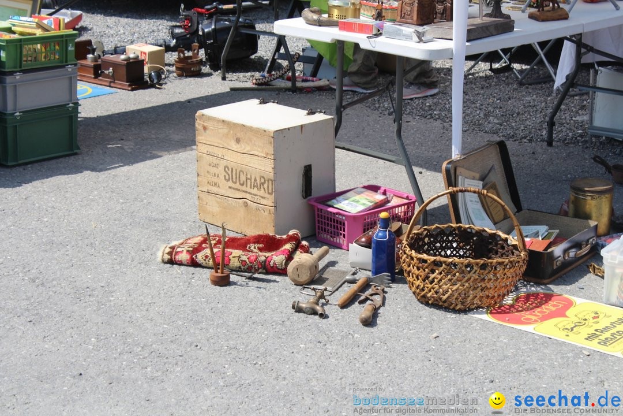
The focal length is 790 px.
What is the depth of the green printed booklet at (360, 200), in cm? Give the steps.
Edges: (323, 203), (388, 197)
Actual size: about 36.3 cm
Size in pixels = sqrt((388 - 323)^2 + (203 - 197)^2) = 65 px
Depth = focal length * actual size / size in pixels = 790 * 36.3 / 65 = 441.2 cm
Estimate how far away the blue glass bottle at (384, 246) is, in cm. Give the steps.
Edges: (384, 211), (383, 273)
Actual size: about 30.4 cm
Size in pixels = sqrt((384 - 383)^2 + (273 - 211)^2) = 62 px
Depth = focal length * actual size / size in pixels = 790 * 30.4 / 62 = 387.4 cm
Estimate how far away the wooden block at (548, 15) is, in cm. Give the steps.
Edges: (528, 17), (568, 13)
Actual size: about 24.9 cm
Size in pixels = sqrt((568 - 528)^2 + (17 - 13)^2) = 40 px
Depth = focal length * actual size / size in pixels = 790 * 24.9 / 40 = 491.8 cm
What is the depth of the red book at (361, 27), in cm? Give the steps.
Edges: (338, 24), (379, 29)
Actual size: about 23.2 cm
Size in pixels = sqrt((379 - 338)^2 + (29 - 24)^2) = 41 px
Depth = focal length * actual size / size in pixels = 790 * 23.2 / 41 = 447.0 cm
